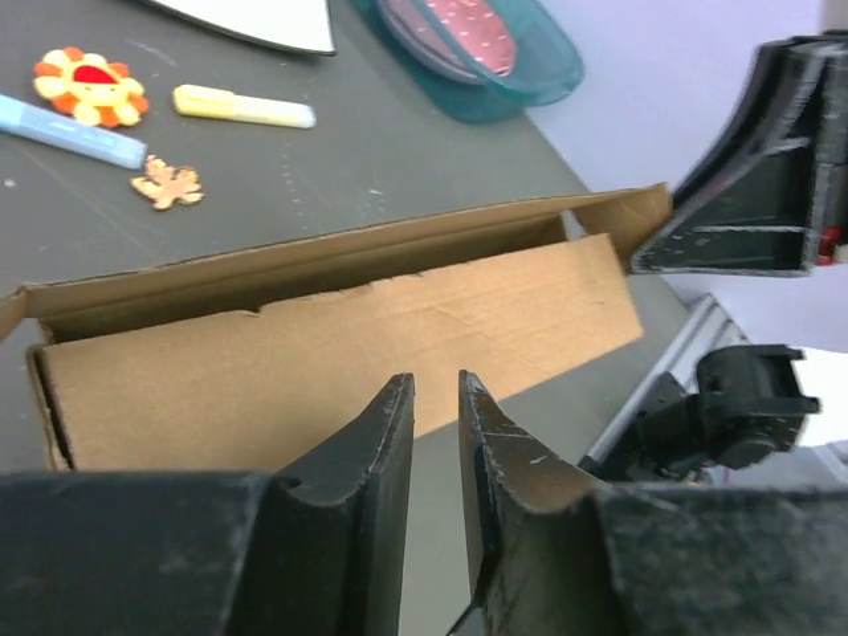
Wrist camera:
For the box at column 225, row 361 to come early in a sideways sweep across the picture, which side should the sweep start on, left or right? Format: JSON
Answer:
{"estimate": "left"}
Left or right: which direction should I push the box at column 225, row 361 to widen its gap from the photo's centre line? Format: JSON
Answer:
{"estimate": "left"}
